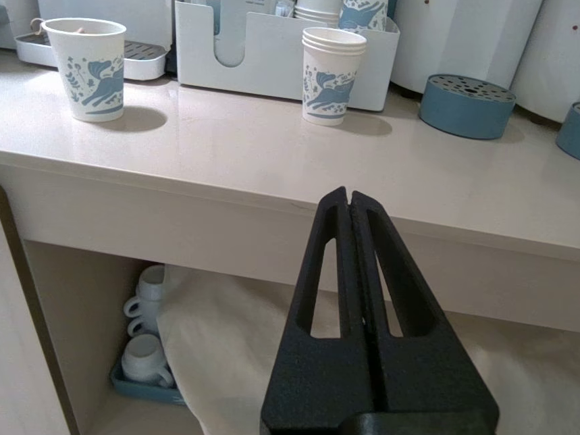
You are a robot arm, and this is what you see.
- depth of the paper cups @ (x=333, y=77)
- about 503 mm
- which is deeper the spot at (x=91, y=202) or the spot at (x=94, y=396)
- the spot at (x=94, y=396)
- Is the spot at (x=108, y=137) farther from the camera than the spot at (x=438, y=60)?
- no
- What's the distance to the spot at (x=164, y=50) from the camera position?
- about 624 mm
- what is distance of the spot at (x=224, y=71) to the camera
- about 582 mm
